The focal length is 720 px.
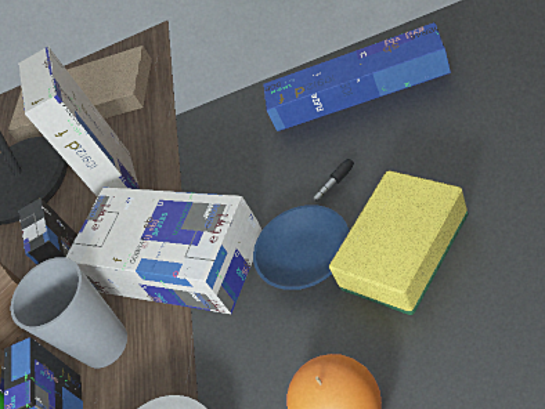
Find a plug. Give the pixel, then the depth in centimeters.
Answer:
(335, 177), 73.2 centimeters

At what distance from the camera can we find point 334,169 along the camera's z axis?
2.475 ft

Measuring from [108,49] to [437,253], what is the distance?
630mm

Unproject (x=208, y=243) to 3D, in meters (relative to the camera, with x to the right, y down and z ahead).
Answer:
(-0.060, 0.037, 0.668)

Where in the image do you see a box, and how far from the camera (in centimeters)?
[74, 125], 72.5 centimeters

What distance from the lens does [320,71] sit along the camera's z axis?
0.80 m

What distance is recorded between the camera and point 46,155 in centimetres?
91.9

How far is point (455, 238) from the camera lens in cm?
65.4

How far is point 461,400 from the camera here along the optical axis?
56.5 centimetres

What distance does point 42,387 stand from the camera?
623 mm

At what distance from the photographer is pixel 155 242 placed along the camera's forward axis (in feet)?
2.27

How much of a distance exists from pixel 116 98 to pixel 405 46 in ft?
1.22

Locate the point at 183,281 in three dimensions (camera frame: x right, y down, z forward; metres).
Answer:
(-0.082, 0.071, 0.659)

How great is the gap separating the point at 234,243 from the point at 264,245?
36 mm

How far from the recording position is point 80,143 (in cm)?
74.2
